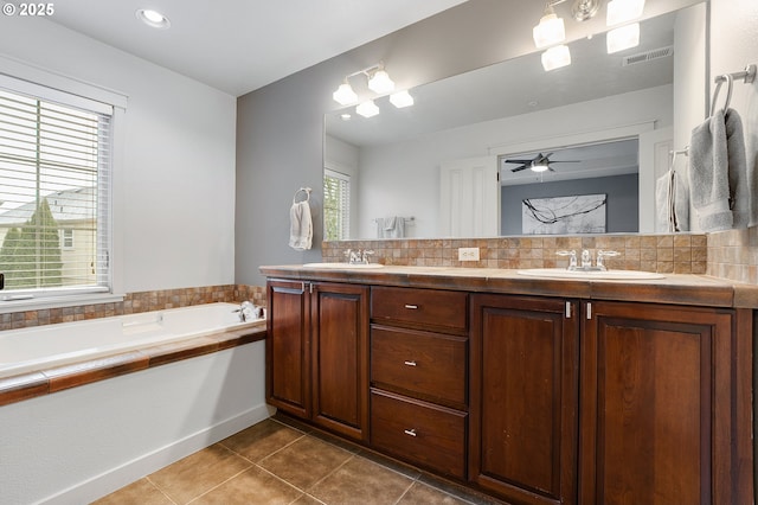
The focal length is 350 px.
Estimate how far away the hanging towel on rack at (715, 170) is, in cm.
107.9
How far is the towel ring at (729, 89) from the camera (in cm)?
109.9
